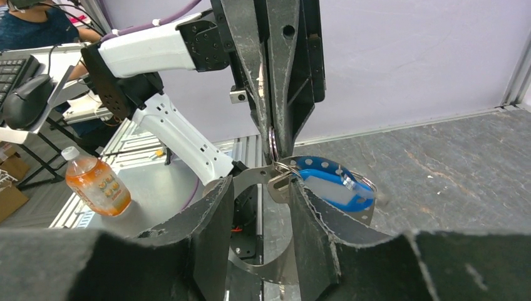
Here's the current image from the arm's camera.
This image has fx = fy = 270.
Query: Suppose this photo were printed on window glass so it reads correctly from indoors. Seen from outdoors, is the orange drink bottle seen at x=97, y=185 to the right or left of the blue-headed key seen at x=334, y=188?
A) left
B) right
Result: B
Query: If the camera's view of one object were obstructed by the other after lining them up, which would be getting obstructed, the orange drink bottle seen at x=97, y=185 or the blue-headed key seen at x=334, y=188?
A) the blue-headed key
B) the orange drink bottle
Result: B
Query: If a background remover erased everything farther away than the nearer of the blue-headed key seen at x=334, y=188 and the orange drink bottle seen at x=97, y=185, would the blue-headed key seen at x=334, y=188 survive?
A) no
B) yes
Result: B
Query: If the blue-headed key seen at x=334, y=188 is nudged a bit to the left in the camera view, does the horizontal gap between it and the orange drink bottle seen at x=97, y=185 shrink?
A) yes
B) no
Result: A
